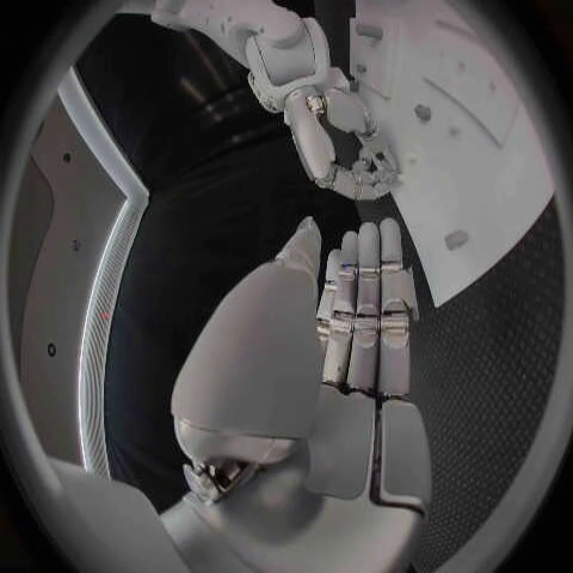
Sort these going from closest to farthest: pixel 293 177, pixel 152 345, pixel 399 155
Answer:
pixel 399 155, pixel 152 345, pixel 293 177

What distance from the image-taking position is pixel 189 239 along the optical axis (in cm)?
95.9

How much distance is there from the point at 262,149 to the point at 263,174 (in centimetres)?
32.0

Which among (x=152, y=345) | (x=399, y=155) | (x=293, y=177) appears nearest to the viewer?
(x=399, y=155)

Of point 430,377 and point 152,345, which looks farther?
point 152,345

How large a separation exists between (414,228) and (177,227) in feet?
4.419

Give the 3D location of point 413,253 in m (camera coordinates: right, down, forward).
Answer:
(0.201, -0.043, 0.220)

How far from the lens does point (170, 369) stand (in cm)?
65.9

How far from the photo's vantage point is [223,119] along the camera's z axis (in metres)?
1.023

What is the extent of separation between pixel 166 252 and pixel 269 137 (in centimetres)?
113.7

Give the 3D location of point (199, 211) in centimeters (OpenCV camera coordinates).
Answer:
(-64.5, -43.4, 103.8)

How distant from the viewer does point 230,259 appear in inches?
33.53

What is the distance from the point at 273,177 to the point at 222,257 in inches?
22.55

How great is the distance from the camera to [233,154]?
4.102 ft

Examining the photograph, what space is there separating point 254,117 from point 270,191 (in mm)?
650

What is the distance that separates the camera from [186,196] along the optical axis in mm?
1144

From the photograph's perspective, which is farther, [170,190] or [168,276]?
[170,190]

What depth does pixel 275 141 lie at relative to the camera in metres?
1.233

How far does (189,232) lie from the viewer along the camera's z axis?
0.984 meters

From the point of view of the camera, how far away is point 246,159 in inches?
46.58

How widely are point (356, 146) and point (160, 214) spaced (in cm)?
155.4

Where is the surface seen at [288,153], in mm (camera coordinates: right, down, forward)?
(-10, -841, 1135)

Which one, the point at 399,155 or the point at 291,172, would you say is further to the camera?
the point at 291,172
